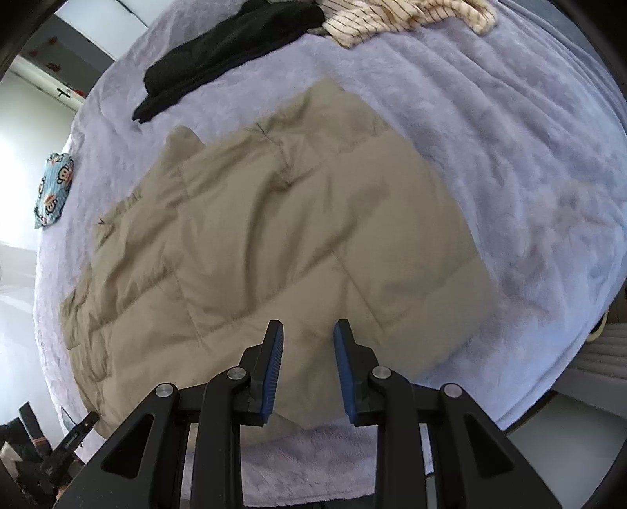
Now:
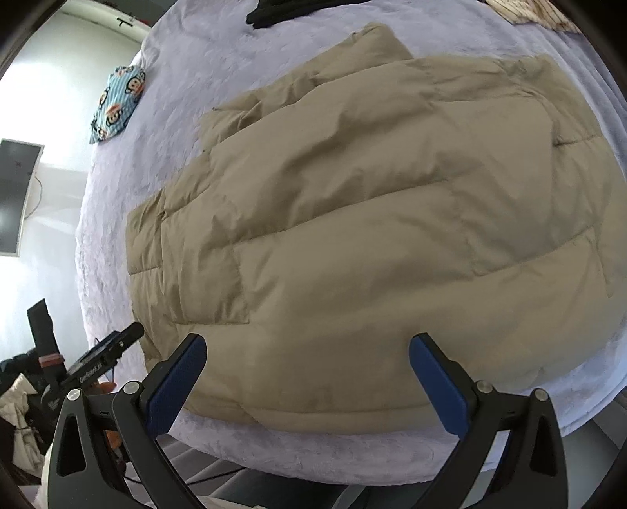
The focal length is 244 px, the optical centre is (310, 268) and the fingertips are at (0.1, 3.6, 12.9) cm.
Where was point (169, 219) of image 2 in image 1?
[79, 310]
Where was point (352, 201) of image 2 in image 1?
[134, 299]
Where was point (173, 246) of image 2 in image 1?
[82, 329]
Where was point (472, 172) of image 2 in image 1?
[181, 262]
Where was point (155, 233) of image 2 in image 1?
[75, 320]
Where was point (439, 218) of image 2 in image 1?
[169, 301]
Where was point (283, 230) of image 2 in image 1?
[116, 318]
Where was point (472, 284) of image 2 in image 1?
[197, 343]
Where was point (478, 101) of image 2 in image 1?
[216, 186]
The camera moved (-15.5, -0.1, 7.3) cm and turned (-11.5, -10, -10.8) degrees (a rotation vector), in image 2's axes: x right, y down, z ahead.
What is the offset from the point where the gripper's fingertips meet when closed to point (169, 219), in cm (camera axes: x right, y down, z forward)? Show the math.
Match in image 1: (79, 310)
Lens distortion: too large to triangulate
Estimated depth ≈ 21.9 cm
Right of the camera ≈ -14.6 cm
Down from the camera ≈ -5.1 cm
From the fingertips = (right, down, depth) - fingertips = (-14.6, -5.1, 21.9) - (0.1, 3.6, 12.9) = (-14.7, -8.7, 9.0) cm
Would closing now pinch that exact spot? no
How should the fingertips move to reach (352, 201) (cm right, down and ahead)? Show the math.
Match in image 1: (134, 299)
Lens distortion: too large to triangulate
Estimated depth ≈ 13.7 cm
Right of the camera ≈ 2.5 cm
Down from the camera ≈ -3.9 cm
From the fingertips = (right, down, depth) - fingertips = (2.5, -3.9, 13.7) - (0.1, 3.6, 12.9) = (2.4, -7.5, 0.8) cm
Would closing now pinch that exact spot? no
